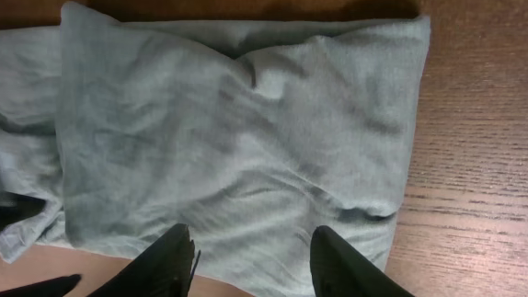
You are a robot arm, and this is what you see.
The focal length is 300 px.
- I want to know how far the fabric near (235, 121) is from the camera. Use inches.
- 7 inches
- aim check on the fabric near (235, 121), tolerance 0.8 inches
(Y/N)
- Y
